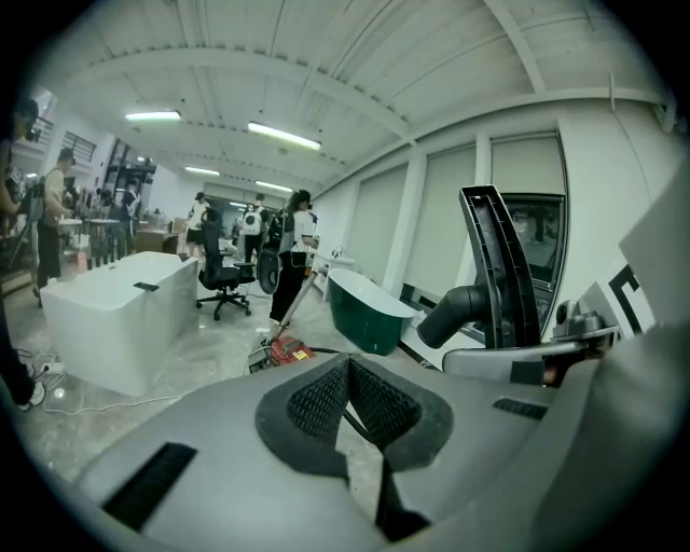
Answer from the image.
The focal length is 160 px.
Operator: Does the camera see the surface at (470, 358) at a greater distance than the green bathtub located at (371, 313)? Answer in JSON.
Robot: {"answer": false}
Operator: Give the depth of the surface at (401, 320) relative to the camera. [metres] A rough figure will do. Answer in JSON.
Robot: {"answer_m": 1.47}
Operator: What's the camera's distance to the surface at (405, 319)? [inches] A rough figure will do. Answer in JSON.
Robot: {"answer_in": 59}
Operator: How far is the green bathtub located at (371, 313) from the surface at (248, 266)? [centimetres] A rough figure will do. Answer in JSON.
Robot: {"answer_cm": 142}
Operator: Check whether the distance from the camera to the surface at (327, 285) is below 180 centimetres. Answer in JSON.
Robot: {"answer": false}
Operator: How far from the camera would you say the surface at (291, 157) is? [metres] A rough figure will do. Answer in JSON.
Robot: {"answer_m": 3.34}
